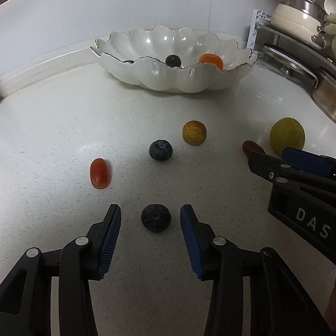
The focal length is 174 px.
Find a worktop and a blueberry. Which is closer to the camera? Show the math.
Worktop: at (39, 142), depth ~ 19.4 cm
Blueberry: at (156, 217), depth ~ 12.3 cm
Comparison: 12.3 < 19.4
Closer: blueberry
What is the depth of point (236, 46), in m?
0.261
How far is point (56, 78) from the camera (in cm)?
31.9
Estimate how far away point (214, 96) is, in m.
0.243
